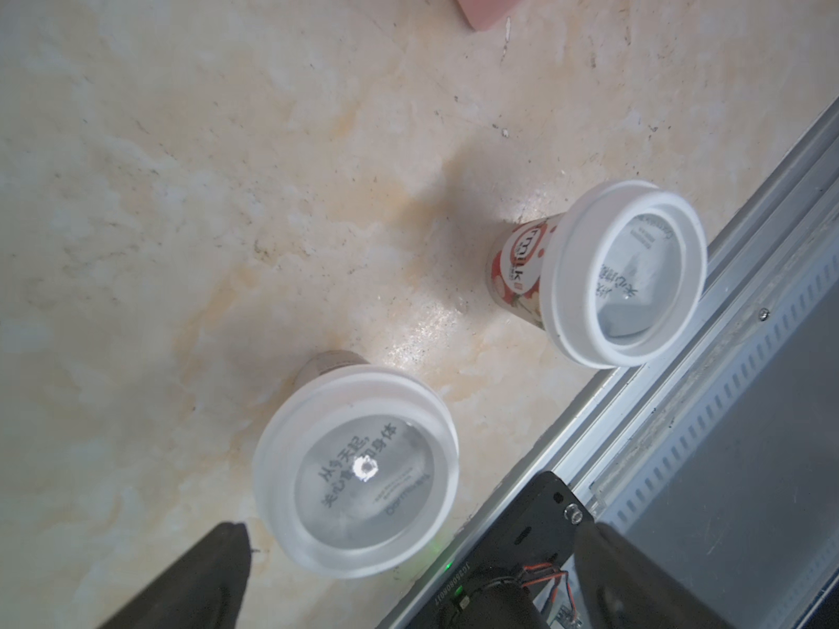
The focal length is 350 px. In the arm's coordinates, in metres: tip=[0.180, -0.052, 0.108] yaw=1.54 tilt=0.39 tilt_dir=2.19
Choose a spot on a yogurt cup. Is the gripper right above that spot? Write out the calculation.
Yogurt cup: at (356, 470)
Where the gripper would land: (374, 466)
Offset right in the picture ≈ -0.007 m
Offset up in the picture ≈ 0.000 m
Picture right, in the arm's axes = (cos(yaw), sin(yaw)) = (cos(1.54), sin(1.54)) = (0.031, 1.000)
Picture up, in the arm's axes = (-sin(yaw), cos(yaw)) = (-1.000, 0.031)
Move = offset right * picture right + offset up * picture up = -0.007 * (0.031, 1.000) + 0.000 * (-1.000, 0.031) = (0.000, -0.007) m
New position = tip + move = (0.180, -0.052) + (0.000, -0.007) = (0.180, -0.059) m
Length of the move = sqrt(0.000^2 + (-0.007)^2) = 0.007 m
Lined up (within 0.02 m)? 0.007 < 0.02, so yes
